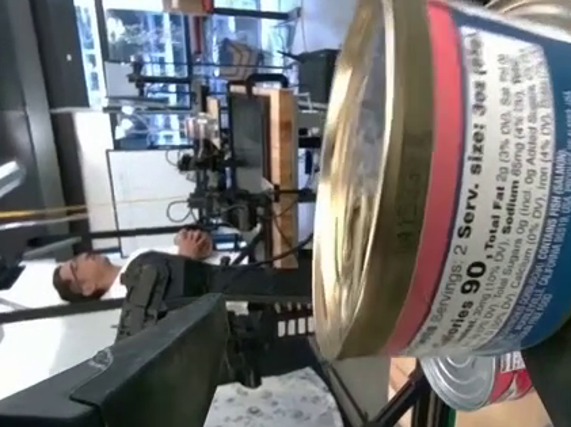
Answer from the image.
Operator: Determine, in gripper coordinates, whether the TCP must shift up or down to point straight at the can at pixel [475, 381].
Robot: down
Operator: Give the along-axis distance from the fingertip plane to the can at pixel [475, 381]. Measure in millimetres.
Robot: 109
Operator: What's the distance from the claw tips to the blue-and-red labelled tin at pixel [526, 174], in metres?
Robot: 0.052
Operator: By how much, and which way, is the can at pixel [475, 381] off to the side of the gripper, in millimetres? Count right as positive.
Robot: +66
